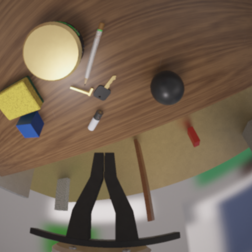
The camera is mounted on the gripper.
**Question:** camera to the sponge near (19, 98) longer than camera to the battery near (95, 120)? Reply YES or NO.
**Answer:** NO.

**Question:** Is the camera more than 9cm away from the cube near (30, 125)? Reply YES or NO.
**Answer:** YES.

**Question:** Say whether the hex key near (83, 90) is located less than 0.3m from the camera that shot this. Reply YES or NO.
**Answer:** YES.

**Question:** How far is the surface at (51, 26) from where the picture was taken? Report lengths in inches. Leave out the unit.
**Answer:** 4

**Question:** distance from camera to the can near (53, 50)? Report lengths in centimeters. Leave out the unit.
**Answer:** 12

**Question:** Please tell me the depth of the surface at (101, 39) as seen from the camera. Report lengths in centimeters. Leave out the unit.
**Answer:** 15

